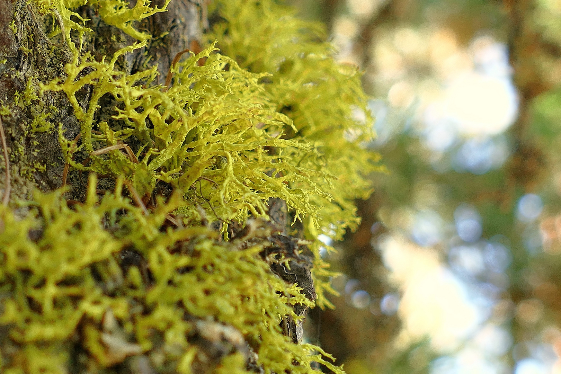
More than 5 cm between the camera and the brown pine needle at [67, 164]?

Yep

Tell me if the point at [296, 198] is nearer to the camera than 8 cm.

Nope

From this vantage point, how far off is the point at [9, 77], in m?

0.129 m

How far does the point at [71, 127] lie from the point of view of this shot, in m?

0.139 m

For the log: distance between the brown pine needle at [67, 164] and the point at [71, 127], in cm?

1.7 cm

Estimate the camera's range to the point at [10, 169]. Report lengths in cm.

12.3 cm

